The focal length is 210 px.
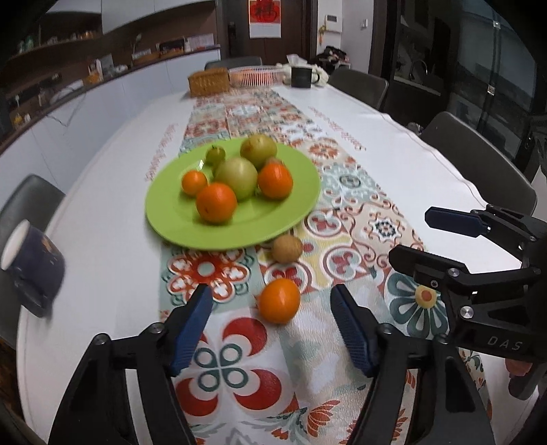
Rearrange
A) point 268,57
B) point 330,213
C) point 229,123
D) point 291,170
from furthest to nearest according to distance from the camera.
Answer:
1. point 268,57
2. point 229,123
3. point 291,170
4. point 330,213

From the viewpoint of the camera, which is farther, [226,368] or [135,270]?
[135,270]

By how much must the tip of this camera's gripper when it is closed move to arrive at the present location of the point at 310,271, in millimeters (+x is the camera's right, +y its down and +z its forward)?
(36, 0, 55)

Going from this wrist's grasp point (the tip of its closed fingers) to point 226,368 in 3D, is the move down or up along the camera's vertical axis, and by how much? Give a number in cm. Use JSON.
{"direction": "down", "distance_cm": 6.7}

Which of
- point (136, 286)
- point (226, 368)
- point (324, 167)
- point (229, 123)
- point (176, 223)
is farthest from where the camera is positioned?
point (229, 123)

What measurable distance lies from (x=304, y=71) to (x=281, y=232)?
792 millimetres

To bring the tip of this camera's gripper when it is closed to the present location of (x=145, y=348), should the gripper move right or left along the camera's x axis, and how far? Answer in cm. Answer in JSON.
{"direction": "left", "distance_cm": 4.5}

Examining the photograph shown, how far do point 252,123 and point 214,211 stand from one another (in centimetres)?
31.4

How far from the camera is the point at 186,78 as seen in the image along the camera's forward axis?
4.301 ft

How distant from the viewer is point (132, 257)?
196 millimetres

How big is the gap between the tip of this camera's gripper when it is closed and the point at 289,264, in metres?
0.063

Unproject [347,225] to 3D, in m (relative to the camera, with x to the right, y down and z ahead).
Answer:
(0.084, -0.008, 0.221)

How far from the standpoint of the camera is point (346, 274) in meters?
0.182

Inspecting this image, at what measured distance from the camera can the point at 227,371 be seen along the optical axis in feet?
0.427

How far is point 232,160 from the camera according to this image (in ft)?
0.721

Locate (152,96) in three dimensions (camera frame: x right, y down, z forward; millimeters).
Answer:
(-1024, -1176, 1312)

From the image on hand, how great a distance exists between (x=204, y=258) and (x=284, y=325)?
0.322 ft

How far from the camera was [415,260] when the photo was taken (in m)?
0.102

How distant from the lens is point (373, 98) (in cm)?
58.1

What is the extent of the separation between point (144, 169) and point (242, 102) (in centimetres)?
38.8

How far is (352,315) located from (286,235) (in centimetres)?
10.8

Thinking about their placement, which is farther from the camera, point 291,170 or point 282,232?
point 291,170

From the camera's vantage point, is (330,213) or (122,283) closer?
(122,283)

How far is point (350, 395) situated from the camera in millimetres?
114

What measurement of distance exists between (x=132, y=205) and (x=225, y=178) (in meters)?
0.155

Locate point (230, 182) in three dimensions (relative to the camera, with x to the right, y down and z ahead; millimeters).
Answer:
(-43, -53, 215)

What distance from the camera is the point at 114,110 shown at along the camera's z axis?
1043 mm
